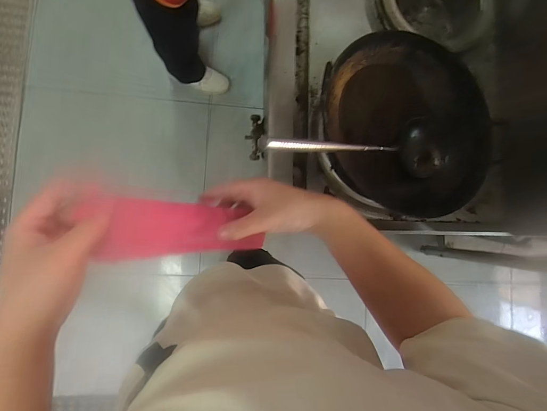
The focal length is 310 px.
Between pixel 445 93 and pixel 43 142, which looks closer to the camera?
pixel 445 93

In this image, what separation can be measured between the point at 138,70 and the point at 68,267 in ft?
4.511

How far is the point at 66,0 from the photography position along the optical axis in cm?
139.2

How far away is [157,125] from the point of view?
147.7cm

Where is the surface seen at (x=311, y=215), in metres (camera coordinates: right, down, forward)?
(0.044, 0.012, 0.363)

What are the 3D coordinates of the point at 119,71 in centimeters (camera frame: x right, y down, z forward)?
(-69.0, -60.2, 139.7)

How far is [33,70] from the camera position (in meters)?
1.366

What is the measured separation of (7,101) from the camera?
1.424 m

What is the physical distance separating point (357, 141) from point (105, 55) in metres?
1.266

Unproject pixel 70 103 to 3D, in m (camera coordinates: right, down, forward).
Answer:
(-0.901, -0.455, 1.378)

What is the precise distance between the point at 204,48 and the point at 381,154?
1.191m

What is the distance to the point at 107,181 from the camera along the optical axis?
1465 mm

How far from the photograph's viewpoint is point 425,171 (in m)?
0.734

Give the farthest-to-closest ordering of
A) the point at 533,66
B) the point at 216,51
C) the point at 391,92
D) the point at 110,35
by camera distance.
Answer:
the point at 216,51
the point at 110,35
the point at 533,66
the point at 391,92

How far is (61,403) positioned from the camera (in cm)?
76.5

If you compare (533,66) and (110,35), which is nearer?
(533,66)

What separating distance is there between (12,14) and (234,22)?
1.005 m

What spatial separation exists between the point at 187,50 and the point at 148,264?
0.909m

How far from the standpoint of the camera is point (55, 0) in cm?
139.7

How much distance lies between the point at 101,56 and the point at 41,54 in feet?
0.871

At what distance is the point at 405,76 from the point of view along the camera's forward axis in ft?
2.271

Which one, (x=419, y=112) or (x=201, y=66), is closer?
(x=419, y=112)

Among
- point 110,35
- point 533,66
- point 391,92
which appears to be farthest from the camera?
point 110,35
